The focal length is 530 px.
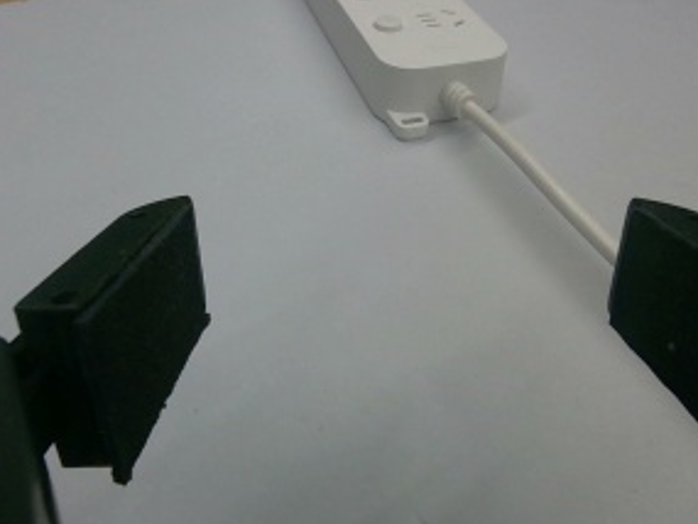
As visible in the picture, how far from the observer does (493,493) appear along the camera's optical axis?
5.73 inches

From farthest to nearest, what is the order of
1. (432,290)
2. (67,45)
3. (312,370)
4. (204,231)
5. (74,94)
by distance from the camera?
(67,45), (74,94), (204,231), (432,290), (312,370)

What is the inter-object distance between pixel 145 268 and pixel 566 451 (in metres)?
0.130

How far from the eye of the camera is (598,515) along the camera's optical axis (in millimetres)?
141

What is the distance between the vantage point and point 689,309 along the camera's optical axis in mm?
82

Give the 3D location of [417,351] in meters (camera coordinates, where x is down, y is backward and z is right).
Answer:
(0.030, -0.177, 0.023)

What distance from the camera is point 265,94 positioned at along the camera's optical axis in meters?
0.286

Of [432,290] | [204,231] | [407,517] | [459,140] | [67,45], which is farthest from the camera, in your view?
[67,45]

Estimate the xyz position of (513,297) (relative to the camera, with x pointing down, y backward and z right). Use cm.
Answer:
(1.3, -19.1, 6.0)

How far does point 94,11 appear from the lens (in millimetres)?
353

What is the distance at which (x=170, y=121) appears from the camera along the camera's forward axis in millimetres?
268

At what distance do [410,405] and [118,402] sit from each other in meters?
0.105

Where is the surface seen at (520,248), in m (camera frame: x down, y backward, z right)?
(-0.005, -0.208, 0.068)

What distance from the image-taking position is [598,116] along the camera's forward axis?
0.895ft

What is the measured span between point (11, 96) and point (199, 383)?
0.706 feet

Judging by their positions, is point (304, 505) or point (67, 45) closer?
point (304, 505)

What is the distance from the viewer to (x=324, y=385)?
0.169 metres

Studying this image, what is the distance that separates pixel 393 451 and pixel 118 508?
75 mm

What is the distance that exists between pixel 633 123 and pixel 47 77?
0.317 m

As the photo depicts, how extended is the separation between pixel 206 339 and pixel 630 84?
27.0 cm

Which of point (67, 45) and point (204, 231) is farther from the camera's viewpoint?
point (67, 45)

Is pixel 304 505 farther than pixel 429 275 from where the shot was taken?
No

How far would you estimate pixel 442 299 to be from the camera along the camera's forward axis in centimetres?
19.1
